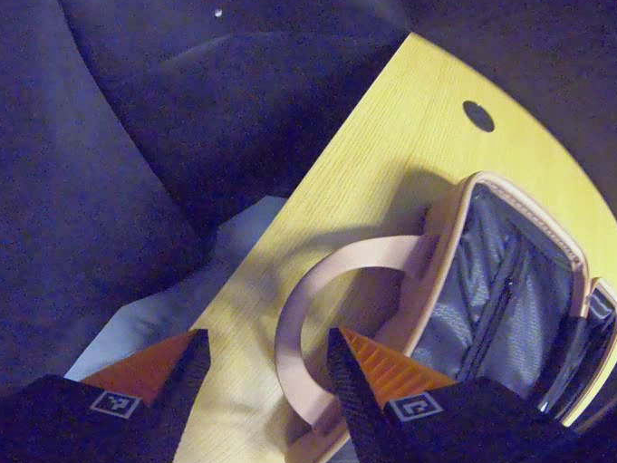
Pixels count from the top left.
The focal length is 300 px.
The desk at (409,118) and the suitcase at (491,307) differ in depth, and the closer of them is the suitcase.
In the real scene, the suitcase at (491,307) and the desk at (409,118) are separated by 0.231 m, point to point.
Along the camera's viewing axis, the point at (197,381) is 0.116 m out.
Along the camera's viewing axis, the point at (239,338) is 0.192 m out.
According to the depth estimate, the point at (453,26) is 0.286 m from the camera.
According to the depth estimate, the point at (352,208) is 0.236 m from the camera.
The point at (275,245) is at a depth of 0.215 m.
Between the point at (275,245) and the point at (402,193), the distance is 0.126 m.
